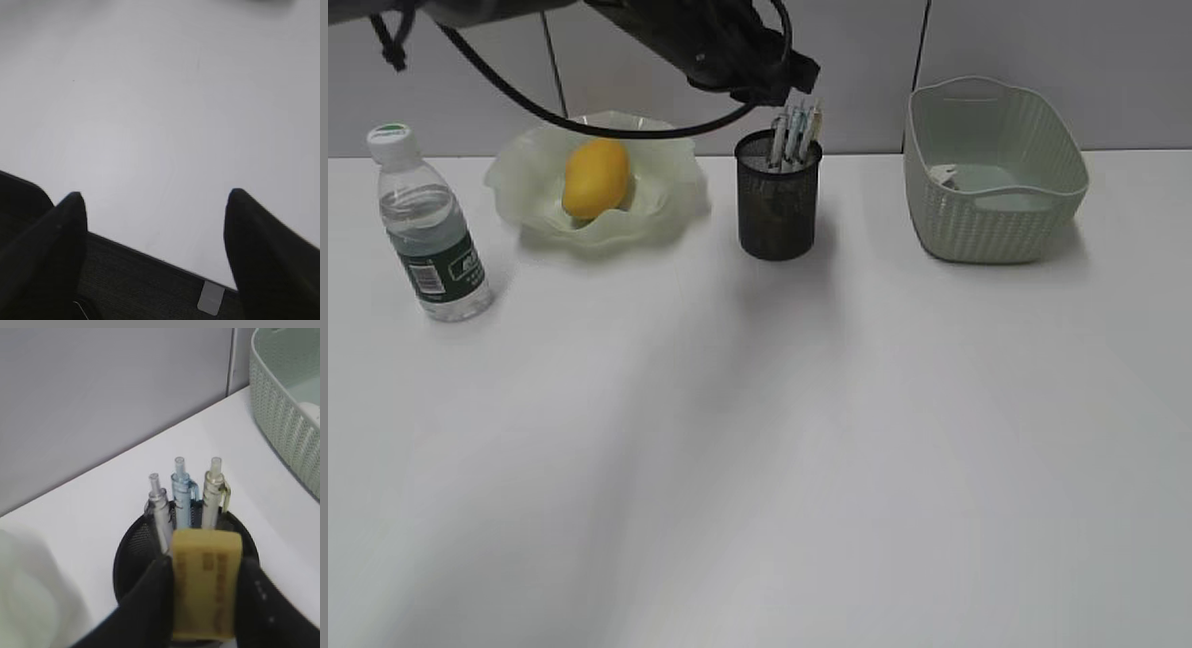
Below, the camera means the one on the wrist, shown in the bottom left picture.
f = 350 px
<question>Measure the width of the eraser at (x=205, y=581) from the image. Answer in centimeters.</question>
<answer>1.8 cm</answer>
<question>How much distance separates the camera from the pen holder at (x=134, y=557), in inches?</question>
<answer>8.3 in</answer>
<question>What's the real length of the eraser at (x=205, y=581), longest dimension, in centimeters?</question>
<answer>3.5 cm</answer>
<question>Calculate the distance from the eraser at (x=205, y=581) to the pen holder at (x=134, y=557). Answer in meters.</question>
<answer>0.115 m</answer>
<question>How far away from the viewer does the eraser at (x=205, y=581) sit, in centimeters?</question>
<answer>10.5 cm</answer>
